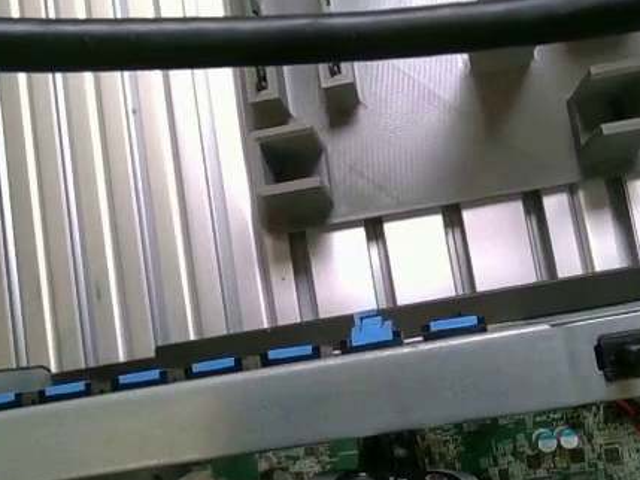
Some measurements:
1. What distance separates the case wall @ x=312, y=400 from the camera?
120 millimeters
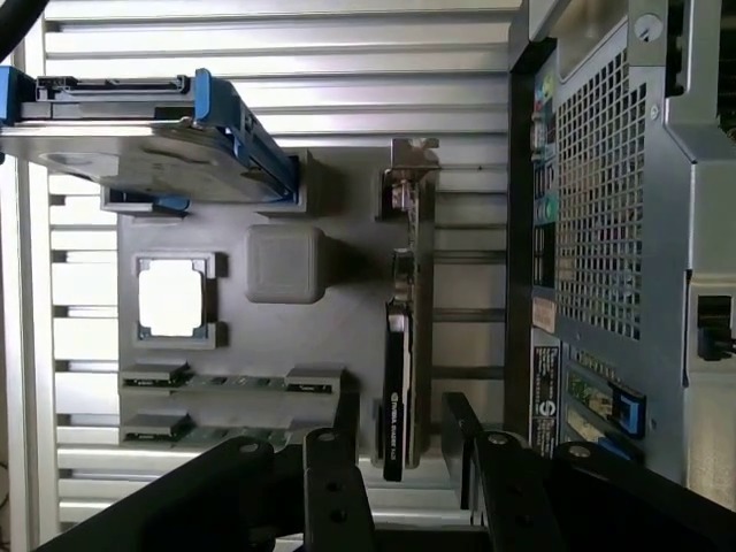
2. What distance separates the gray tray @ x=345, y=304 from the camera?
306 millimeters
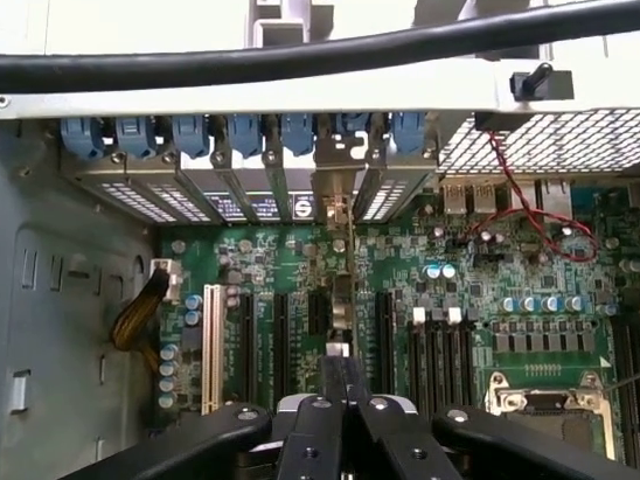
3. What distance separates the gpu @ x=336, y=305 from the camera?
216 millimeters
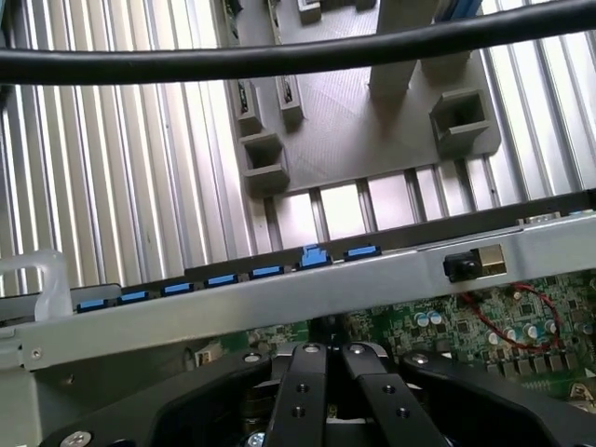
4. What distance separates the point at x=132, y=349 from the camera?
137 millimeters
